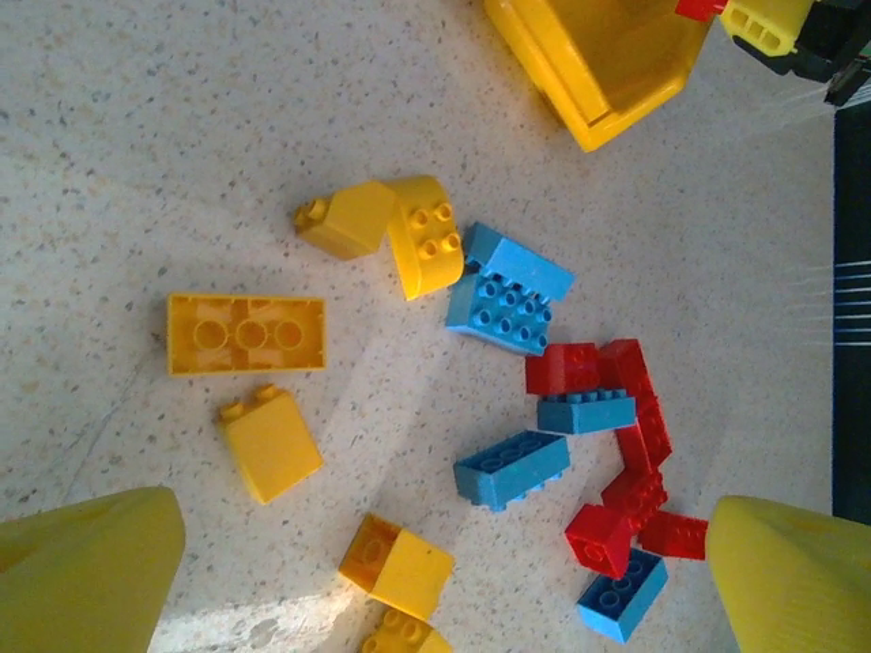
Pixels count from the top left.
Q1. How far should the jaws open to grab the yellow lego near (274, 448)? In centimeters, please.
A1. 3.2 cm

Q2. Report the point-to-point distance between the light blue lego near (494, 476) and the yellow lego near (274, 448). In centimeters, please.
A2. 11.7 cm

